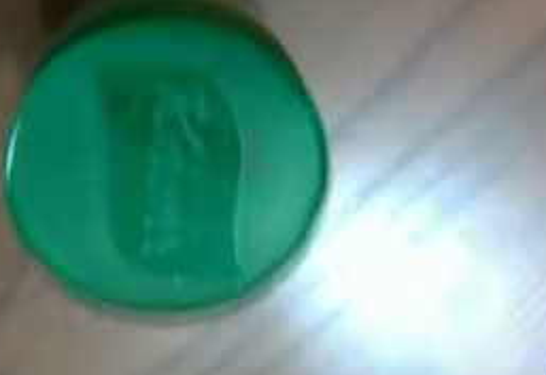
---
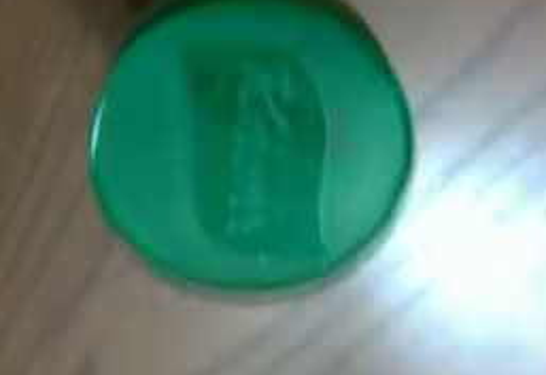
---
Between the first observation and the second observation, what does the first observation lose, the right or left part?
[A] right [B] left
B
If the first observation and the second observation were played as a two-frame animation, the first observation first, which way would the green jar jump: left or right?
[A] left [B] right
B
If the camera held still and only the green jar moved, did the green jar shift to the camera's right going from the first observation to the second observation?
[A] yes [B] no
A
